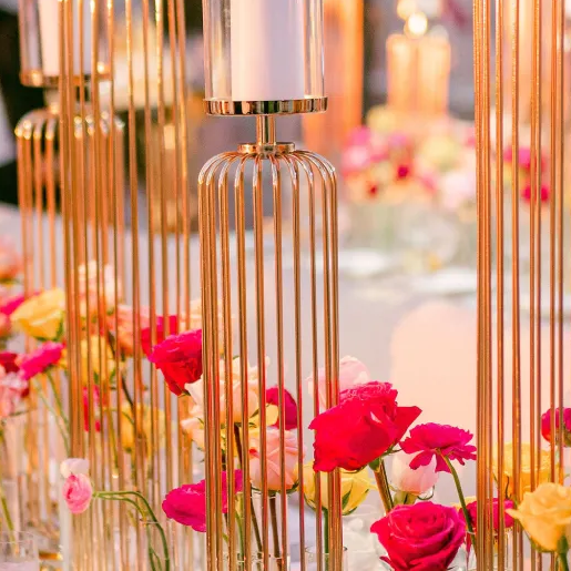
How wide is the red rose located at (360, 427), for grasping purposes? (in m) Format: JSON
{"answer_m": 0.07}
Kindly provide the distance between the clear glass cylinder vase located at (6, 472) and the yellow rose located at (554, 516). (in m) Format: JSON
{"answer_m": 0.70}
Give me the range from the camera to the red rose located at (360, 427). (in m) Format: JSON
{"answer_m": 1.65}
